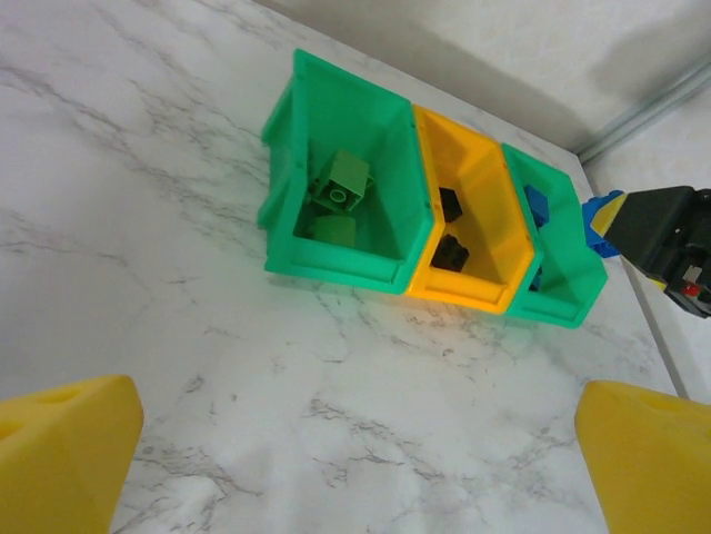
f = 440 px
Prompt: What is the remaining forward travel for the fingers to reach the orange bin at (478,255)?
Response: 331 mm in the pointing direction.

Prompt: For the orange bin at (478,255), what's the left/right correction for the gripper?
Response: Estimate: 122 mm to the right.

